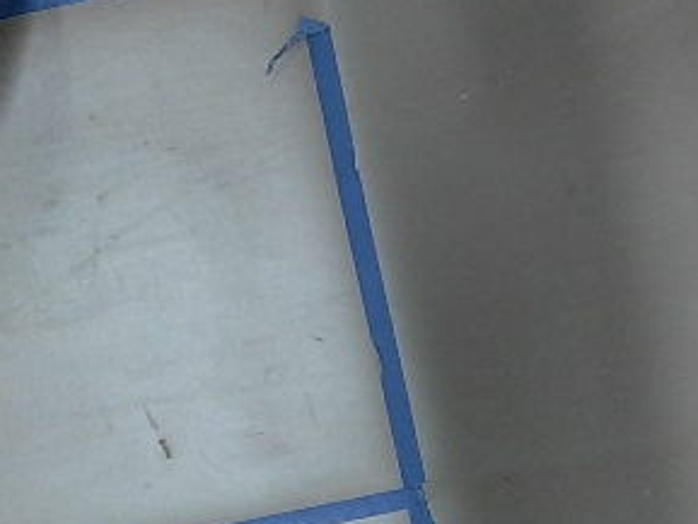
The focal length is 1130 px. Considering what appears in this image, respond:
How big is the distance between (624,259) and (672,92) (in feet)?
0.23

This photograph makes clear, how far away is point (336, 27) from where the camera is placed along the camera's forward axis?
1.431 ft

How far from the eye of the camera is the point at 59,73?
44.2 cm

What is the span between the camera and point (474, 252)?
0.46m

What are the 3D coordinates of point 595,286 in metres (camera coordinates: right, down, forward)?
(0.100, 0.010, 0.458)

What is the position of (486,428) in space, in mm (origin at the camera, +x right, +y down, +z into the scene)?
(58, 70, 472)

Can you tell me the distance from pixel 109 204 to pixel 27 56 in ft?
0.21

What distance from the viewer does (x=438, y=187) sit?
0.45 m

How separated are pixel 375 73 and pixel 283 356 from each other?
122 millimetres

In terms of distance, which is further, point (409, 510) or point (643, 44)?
point (409, 510)

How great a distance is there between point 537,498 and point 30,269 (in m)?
0.23

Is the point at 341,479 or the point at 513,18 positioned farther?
the point at 341,479

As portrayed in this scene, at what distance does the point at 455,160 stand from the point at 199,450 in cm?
16.2

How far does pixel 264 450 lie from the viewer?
477mm

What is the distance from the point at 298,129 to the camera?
1.461 feet

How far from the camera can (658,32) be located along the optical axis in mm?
434

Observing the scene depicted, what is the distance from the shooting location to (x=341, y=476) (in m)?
0.48

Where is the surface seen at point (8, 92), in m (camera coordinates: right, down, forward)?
(-0.134, -0.067, 0.444)

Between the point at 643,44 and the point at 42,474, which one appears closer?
the point at 643,44

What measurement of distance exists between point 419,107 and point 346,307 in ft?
0.28

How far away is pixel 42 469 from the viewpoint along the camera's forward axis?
0.48 metres
